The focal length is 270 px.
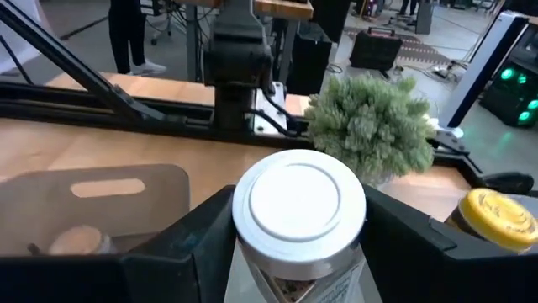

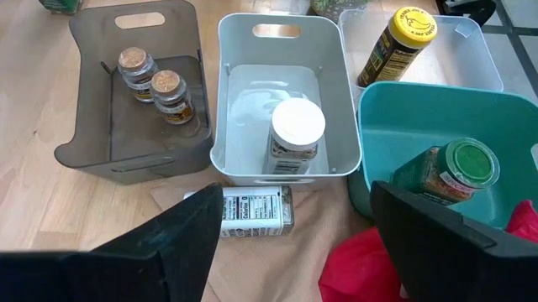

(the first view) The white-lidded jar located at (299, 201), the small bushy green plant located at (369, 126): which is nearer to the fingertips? the white-lidded jar
